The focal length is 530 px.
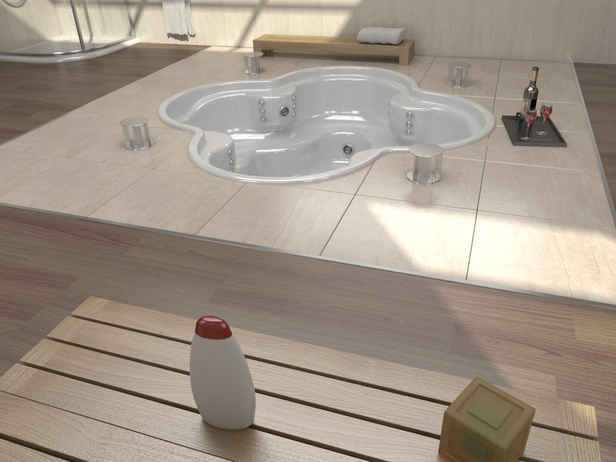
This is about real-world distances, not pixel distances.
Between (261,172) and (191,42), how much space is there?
1882 millimetres

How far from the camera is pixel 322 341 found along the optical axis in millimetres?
1504

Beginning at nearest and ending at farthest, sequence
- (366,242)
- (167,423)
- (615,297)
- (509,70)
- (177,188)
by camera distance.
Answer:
1. (167,423)
2. (615,297)
3. (366,242)
4. (177,188)
5. (509,70)

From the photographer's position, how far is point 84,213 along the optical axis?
220 cm

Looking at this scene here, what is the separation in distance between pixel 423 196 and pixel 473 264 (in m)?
0.51

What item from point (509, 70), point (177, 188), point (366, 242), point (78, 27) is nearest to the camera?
point (366, 242)

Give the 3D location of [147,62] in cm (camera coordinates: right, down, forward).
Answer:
(-133, -140, 442)

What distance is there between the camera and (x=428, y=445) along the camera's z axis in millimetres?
1046

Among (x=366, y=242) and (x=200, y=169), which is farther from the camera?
(x=200, y=169)

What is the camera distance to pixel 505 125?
288 centimetres

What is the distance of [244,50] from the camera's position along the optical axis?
184 inches

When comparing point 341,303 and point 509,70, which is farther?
point 509,70

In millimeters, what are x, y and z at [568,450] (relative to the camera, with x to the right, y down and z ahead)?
(501, 422, 1028)

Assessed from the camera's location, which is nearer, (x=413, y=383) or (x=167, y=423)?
(x=167, y=423)

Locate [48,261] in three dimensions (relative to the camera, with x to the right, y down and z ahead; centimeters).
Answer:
(-93, 11, 190)

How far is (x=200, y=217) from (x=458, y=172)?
1.17 meters

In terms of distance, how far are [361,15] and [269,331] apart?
11.4ft

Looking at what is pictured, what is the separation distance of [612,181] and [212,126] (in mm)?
2531

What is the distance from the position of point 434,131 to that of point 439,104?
6.6 inches

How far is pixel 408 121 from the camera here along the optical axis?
3.41m

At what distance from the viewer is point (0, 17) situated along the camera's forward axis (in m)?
4.44

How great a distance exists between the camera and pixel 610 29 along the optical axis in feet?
12.5

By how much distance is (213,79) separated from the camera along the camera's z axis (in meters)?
3.91
